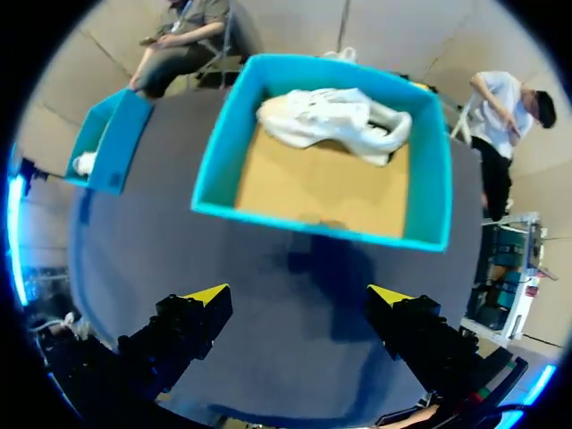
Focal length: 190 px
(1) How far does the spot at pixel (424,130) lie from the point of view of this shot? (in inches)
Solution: 11.7in
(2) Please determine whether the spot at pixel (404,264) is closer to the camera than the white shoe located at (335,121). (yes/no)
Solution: no
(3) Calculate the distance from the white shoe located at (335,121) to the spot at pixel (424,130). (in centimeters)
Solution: 20.7cm
